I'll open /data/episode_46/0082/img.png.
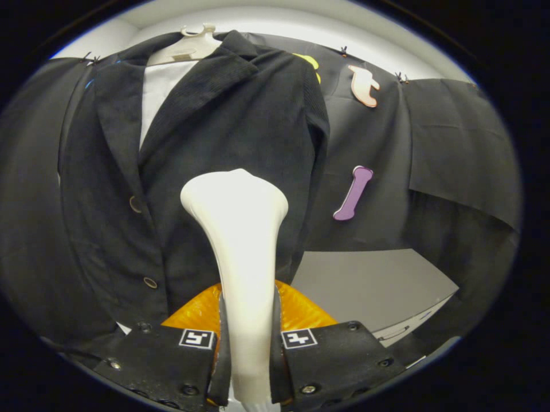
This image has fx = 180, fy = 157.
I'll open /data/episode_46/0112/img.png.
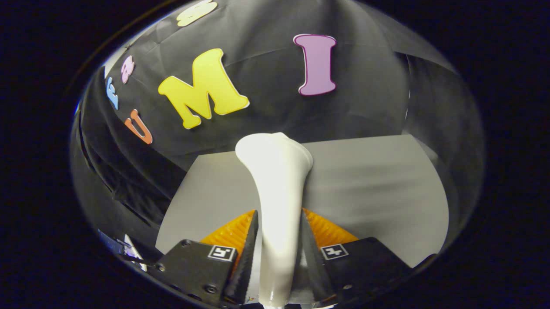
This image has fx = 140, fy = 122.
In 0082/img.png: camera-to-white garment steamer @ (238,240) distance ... 121 mm.
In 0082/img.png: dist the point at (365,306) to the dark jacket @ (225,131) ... 406 mm.
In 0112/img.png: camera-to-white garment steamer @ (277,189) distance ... 155 mm.
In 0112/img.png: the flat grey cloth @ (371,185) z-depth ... 161 mm.
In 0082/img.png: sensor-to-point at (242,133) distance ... 189 mm.
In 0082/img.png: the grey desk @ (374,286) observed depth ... 341 mm.
